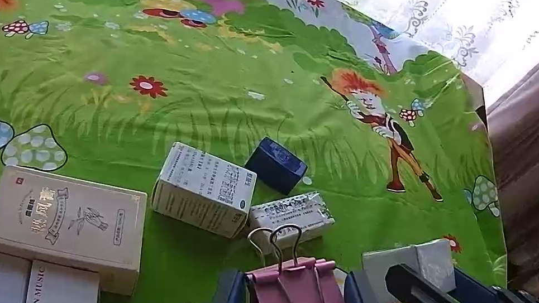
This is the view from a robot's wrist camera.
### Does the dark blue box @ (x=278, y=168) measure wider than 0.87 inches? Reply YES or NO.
YES

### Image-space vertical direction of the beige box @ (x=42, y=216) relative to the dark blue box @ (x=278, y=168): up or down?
down

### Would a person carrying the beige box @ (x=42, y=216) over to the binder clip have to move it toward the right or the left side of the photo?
right

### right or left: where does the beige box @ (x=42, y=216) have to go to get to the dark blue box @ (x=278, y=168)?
right

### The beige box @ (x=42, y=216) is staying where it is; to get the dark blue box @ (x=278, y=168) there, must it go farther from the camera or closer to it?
closer

